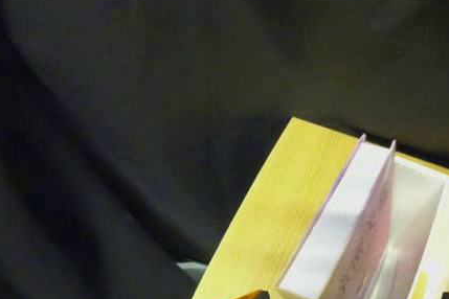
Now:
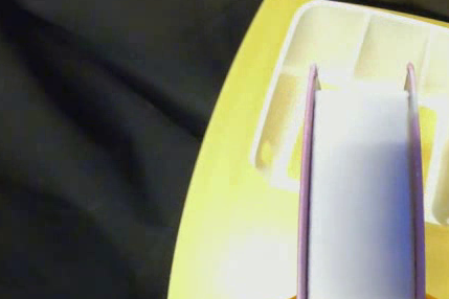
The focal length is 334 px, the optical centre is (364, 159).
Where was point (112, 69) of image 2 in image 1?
[92, 160]
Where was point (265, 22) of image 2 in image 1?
[287, 151]
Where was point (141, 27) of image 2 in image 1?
[141, 121]
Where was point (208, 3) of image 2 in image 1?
[227, 113]
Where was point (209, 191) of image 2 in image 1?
out of view
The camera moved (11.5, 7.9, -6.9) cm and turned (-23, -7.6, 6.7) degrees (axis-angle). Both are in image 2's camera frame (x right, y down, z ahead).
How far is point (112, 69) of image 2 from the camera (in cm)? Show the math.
Same point in image 1: (92, 160)
Lens distortion: too large to triangulate
Depth by eye ≈ 47.8 cm
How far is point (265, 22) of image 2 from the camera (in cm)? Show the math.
Same point in image 1: (287, 151)
Lens distortion: too large to triangulate
Depth by eye ≈ 53.1 cm
